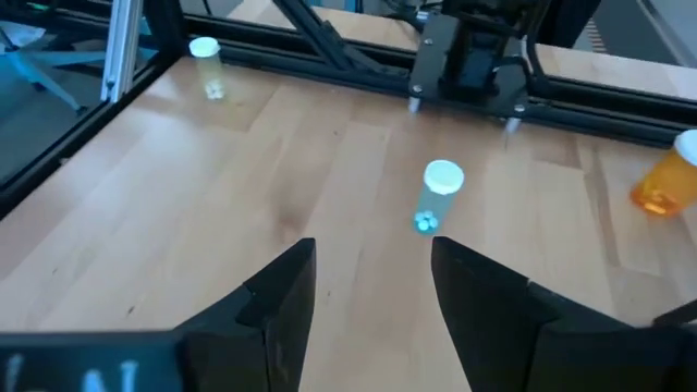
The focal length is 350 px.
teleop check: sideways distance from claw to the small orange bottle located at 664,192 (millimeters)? Right by 260 millimeters
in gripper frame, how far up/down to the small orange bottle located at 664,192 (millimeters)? Down by 47 millimeters
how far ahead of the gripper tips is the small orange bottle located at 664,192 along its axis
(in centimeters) ~18.3 centimeters
